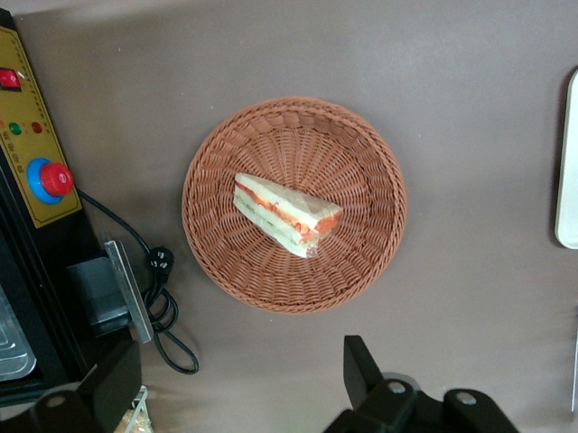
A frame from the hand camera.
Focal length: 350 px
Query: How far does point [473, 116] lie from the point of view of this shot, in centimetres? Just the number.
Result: 47.8
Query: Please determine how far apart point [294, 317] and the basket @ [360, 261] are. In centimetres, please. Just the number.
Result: 14.7
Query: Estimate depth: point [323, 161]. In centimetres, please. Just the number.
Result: 47.9
